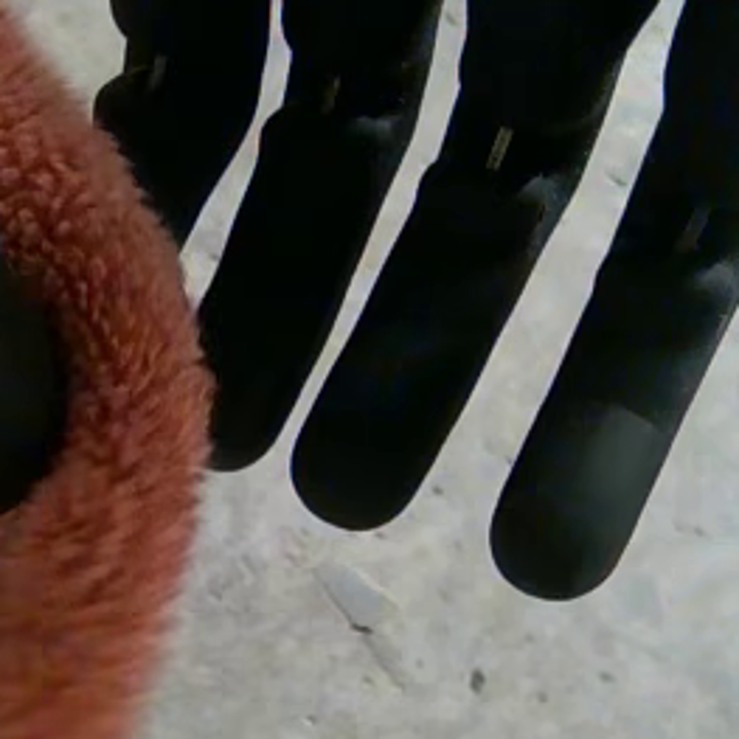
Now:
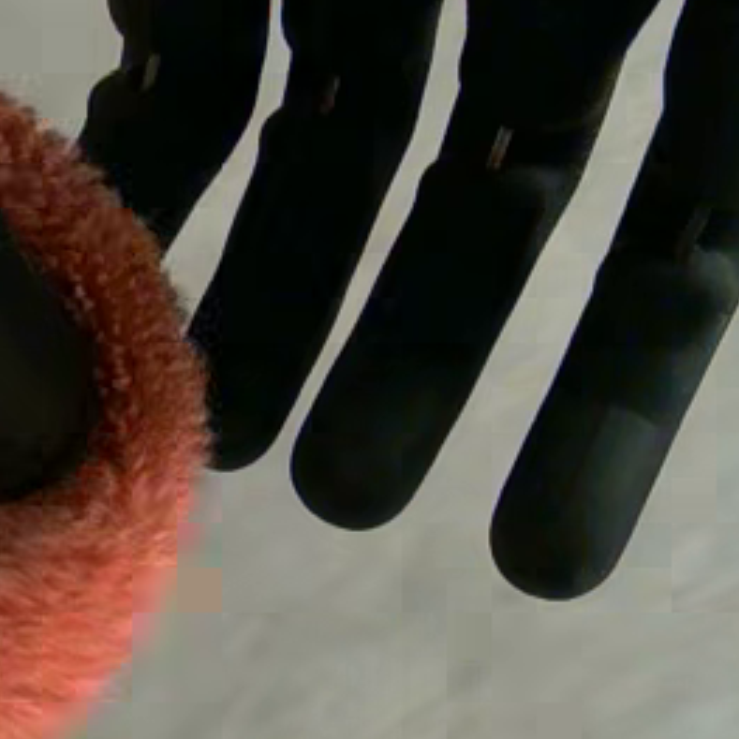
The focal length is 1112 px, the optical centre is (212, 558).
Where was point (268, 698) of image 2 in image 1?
out of view
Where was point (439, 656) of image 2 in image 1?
out of view
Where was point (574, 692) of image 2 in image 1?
out of view
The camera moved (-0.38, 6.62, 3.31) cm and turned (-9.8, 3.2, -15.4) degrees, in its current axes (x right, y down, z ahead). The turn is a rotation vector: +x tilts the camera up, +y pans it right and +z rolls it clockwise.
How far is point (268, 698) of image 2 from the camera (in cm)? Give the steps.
Same point in image 1: out of view, so can't triangulate
Depth by eye ≈ 50.7 cm
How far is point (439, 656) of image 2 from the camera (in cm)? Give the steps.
Same point in image 1: out of view, so can't triangulate
Depth by eye ≈ 52.0 cm
